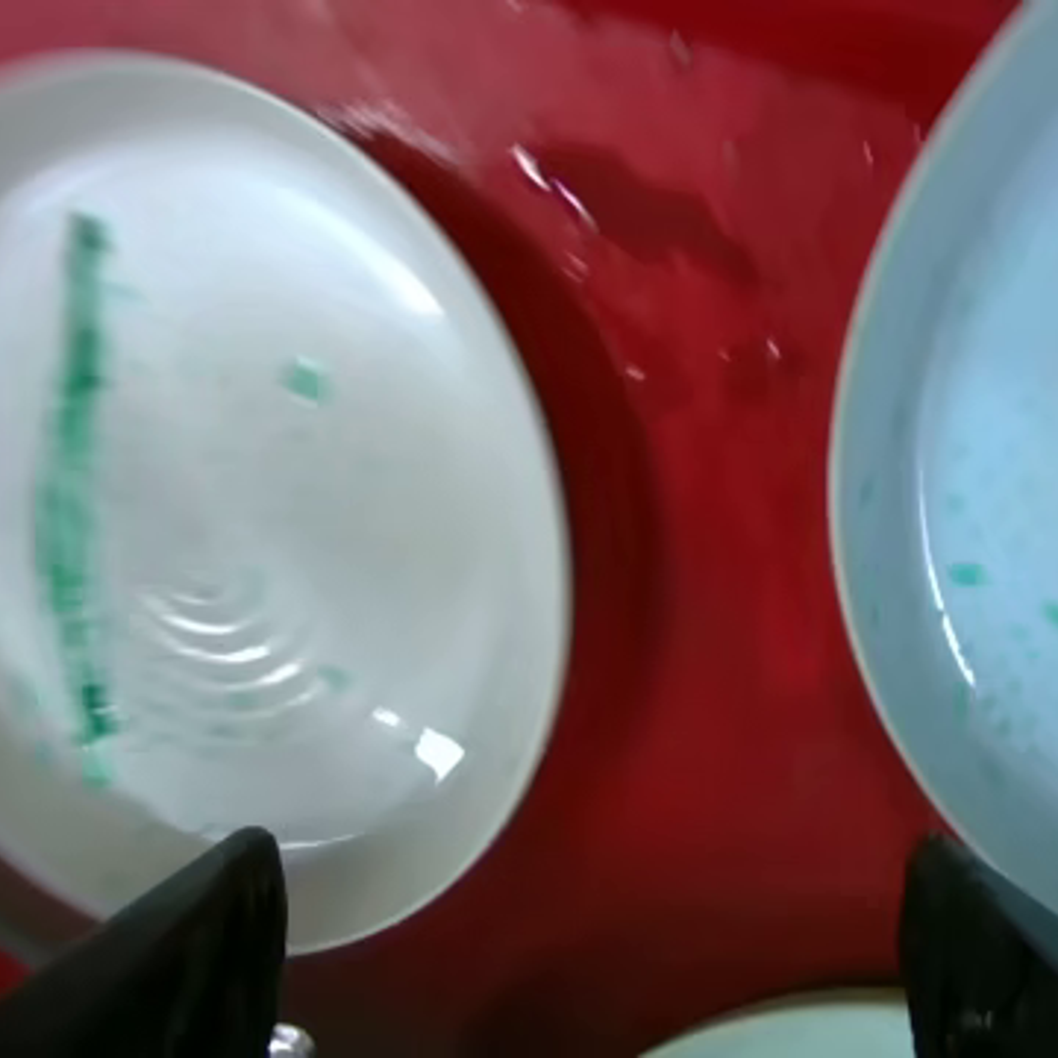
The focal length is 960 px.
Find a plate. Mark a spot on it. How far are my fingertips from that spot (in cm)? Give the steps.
Where the fingertips would meet: at (589, 875), depth ≈ 9.5 cm
Plate: at (177, 486), depth ≈ 20.6 cm
Forward = object depth - fingertip depth = 20.6 - 9.5 = 11.1 cm
Right of the fingertips ≈ -8.9 cm
Down from the fingertips ≈ -4.3 cm
Total distance = sqrt(forward^2 + right^2 + down^2) = sqrt(11.1^2 + (-8.9)^2 + (-4.3)^2) = 14.9 cm
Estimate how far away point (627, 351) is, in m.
0.17
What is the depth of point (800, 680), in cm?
17.7
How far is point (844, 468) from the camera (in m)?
0.15
